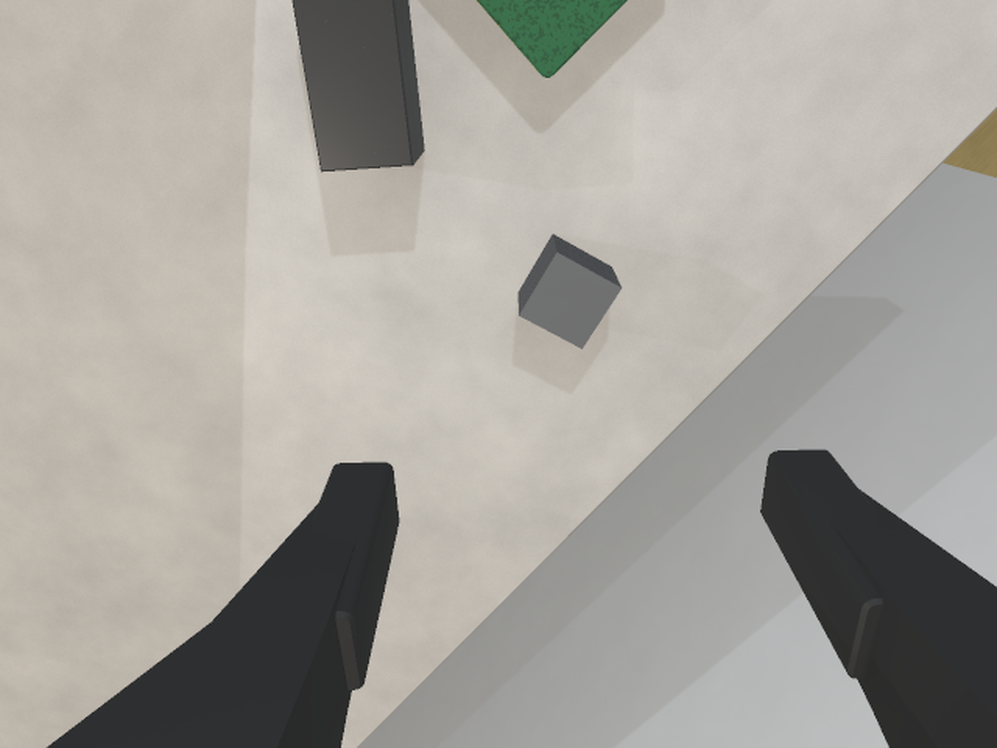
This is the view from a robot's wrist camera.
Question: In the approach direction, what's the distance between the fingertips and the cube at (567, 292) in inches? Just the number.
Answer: 8.5

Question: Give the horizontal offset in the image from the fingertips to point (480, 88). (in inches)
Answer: left 0.9

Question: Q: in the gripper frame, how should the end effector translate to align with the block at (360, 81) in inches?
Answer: left 2.7; up 2.0

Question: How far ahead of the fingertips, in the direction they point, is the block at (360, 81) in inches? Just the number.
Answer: 8.1

